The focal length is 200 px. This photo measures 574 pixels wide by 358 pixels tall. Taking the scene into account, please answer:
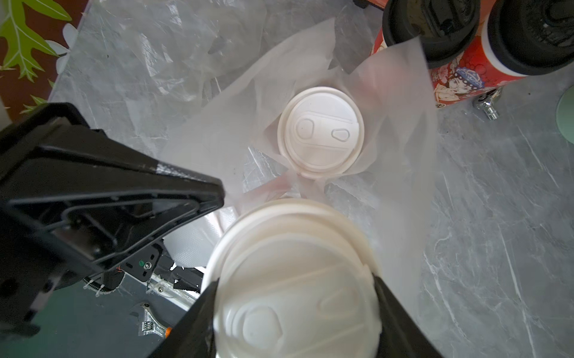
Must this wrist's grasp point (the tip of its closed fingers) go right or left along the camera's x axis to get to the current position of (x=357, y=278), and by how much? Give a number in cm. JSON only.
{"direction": "right", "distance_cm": 2.8}

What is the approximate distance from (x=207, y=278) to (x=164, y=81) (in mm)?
426

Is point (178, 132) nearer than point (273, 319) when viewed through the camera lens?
No

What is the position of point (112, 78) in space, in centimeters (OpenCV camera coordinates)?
(-35.0, -18.8, 40.5)

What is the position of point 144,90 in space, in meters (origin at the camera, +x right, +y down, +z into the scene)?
(-0.282, -0.164, 0.400)

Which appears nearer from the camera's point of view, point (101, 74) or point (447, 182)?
point (447, 182)

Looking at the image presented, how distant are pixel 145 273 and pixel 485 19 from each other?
61.8 centimetres

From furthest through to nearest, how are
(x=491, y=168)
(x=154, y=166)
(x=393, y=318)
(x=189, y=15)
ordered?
(x=189, y=15) > (x=491, y=168) > (x=154, y=166) > (x=393, y=318)

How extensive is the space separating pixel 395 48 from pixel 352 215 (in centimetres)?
25.4

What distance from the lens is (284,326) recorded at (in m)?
0.08

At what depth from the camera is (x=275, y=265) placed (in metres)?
0.08

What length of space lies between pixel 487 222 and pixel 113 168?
1.702ft

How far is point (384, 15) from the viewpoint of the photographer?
0.21 m

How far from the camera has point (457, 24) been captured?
185 mm

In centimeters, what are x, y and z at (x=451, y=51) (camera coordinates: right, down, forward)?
(16.4, -11.7, 19.8)

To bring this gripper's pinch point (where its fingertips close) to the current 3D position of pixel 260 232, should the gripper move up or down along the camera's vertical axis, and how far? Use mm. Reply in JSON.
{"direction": "up", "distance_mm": 29}

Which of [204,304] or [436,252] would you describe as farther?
[436,252]

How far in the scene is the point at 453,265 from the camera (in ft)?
1.19

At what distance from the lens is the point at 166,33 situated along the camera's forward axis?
39.3 centimetres

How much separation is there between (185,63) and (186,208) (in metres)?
0.38

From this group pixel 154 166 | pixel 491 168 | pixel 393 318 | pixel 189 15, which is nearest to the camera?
pixel 393 318

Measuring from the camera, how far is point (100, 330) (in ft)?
1.34

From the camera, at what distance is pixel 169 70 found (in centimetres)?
39.5

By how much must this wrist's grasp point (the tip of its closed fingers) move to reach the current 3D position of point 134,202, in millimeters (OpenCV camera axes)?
(-75, -40, 3)

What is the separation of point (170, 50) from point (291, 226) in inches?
18.10

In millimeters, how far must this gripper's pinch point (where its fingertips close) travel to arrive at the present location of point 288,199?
41

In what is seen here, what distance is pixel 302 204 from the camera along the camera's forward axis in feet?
0.31
